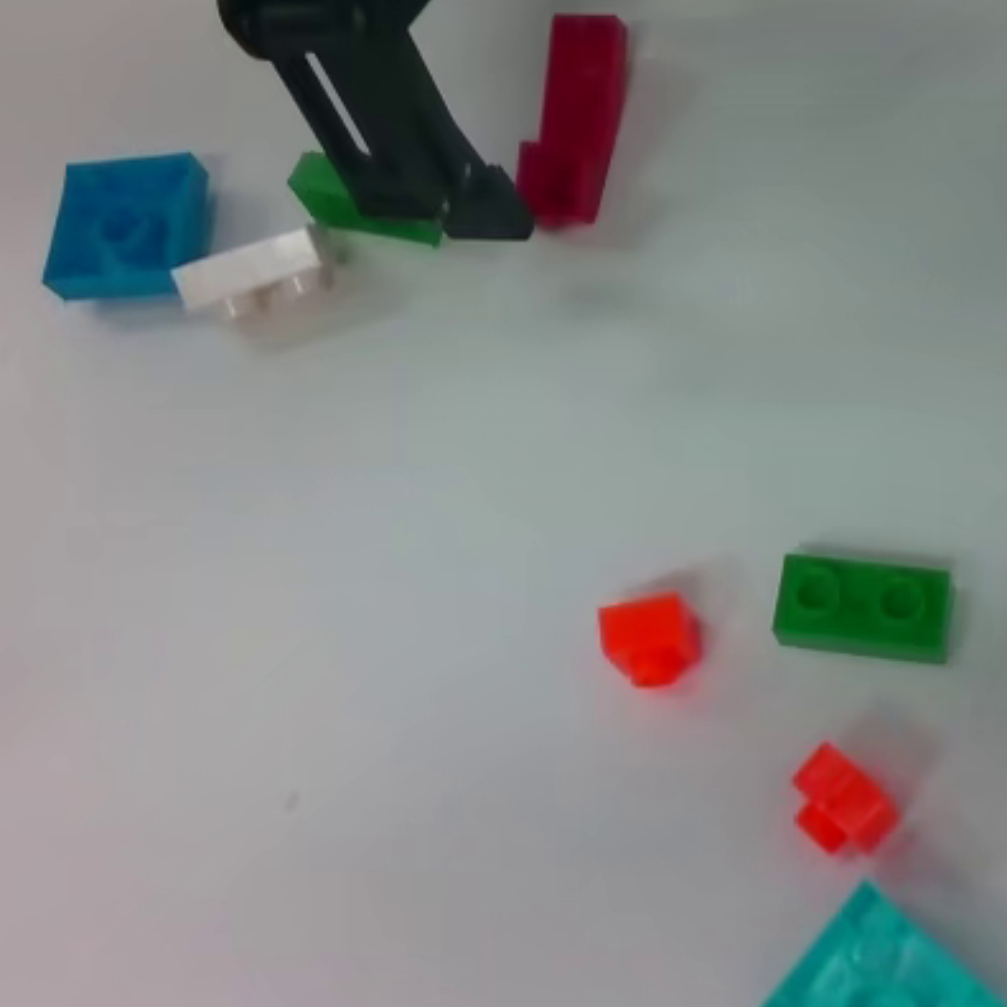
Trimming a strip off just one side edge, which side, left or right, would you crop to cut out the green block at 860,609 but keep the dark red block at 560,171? Right
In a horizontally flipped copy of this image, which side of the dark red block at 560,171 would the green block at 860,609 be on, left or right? Left
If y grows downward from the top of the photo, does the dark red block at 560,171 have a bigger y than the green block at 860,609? No
